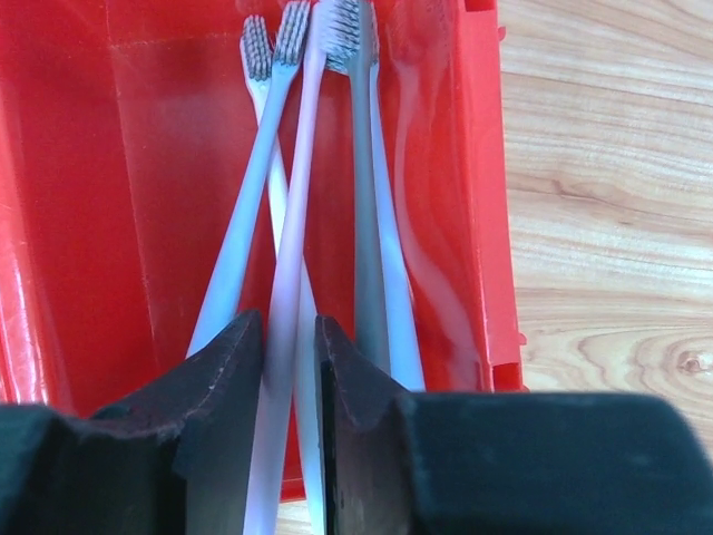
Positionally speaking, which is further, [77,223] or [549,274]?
[549,274]

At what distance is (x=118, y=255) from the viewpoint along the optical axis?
15.4 centimetres

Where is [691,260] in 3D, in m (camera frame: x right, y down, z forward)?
(0.137, -0.003, 0.211)

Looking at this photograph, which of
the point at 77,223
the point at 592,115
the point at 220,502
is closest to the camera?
the point at 220,502

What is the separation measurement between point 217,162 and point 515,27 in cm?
12.5

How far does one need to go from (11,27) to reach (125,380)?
0.103 metres

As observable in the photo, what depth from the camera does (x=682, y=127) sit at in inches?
8.01

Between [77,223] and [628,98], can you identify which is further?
[628,98]

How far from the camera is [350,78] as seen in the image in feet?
0.563

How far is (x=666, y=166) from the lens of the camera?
0.204 m

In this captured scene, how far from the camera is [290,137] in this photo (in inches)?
6.77

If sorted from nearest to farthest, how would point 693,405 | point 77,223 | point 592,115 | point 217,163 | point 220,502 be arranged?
point 220,502 < point 77,223 < point 217,163 < point 592,115 < point 693,405

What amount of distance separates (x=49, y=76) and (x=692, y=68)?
0.230 meters

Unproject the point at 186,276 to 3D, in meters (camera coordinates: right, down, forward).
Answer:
(-0.066, 0.004, 0.180)

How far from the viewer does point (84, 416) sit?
117 millimetres

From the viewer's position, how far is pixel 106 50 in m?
0.162

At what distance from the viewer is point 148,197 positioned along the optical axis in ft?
0.571

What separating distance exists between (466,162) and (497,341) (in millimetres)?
43

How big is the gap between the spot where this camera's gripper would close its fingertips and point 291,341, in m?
0.014

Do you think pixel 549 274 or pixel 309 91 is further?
pixel 549 274

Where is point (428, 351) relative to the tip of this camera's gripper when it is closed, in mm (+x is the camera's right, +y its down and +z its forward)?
(44, 9, 6)

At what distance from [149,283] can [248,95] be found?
3.20 inches

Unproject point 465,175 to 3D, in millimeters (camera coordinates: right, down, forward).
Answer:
(25, -21, 114)

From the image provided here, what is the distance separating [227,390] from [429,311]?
79 millimetres

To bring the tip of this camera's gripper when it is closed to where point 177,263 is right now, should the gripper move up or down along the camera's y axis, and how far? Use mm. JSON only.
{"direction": "up", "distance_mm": 19}

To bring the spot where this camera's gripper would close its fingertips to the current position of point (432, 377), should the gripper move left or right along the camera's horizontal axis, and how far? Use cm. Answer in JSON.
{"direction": "right", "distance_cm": 4.5}

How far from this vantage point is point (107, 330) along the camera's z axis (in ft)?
0.452
